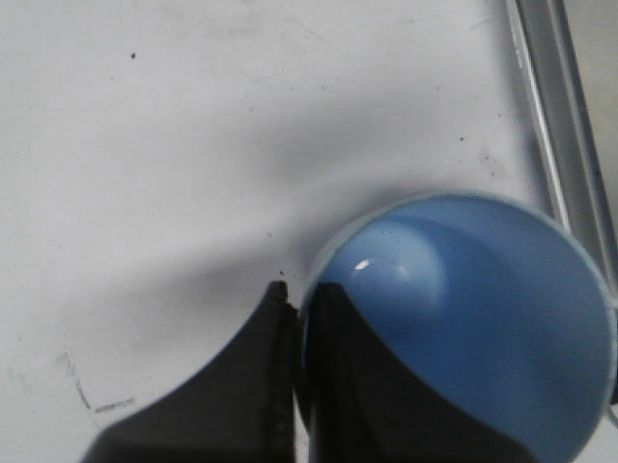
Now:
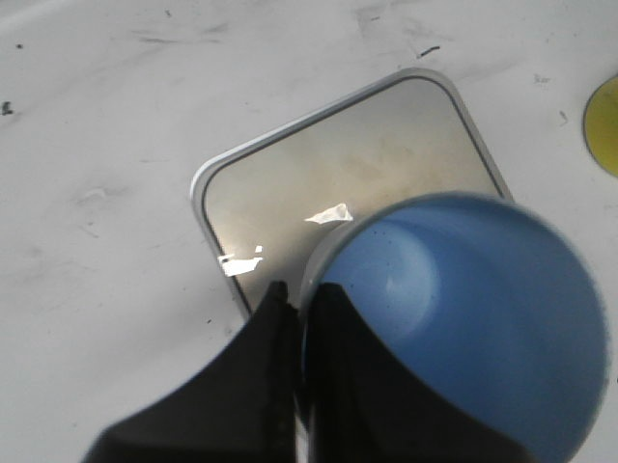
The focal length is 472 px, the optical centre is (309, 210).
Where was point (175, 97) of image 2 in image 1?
out of view
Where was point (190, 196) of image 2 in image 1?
out of view
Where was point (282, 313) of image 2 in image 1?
on the gripper
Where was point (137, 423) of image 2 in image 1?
on the gripper
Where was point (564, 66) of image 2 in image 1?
out of view
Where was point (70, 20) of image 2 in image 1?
out of view
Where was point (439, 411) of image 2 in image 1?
on the gripper
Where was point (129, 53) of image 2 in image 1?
out of view
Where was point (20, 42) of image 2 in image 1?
out of view
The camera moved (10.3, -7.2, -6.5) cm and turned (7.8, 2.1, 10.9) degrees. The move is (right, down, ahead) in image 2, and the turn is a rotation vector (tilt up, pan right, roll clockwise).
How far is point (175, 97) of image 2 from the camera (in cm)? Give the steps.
In image 1: out of view, so can't triangulate
Depth by eye ~ 26.5 cm
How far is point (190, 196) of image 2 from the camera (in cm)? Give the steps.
In image 1: out of view, so can't triangulate
Depth by eye ~ 26.0 cm
